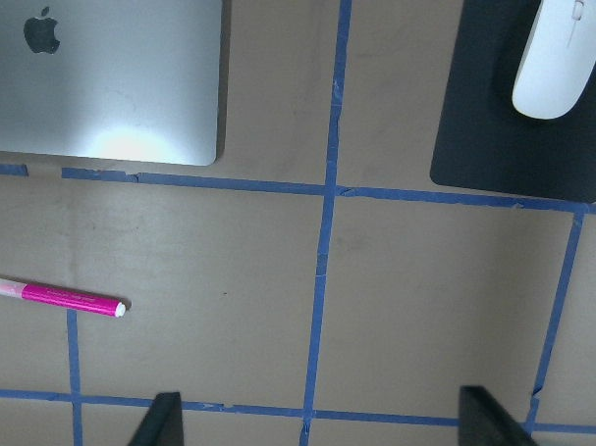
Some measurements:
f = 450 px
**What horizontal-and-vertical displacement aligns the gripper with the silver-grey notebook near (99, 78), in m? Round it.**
left: 0.17, up: 0.17

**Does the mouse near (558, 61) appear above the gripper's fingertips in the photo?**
Yes.

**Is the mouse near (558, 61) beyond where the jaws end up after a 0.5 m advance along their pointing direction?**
No.

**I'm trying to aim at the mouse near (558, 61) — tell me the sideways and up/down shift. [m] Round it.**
right: 0.22, up: 0.18

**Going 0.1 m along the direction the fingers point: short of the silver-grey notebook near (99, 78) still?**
Yes.

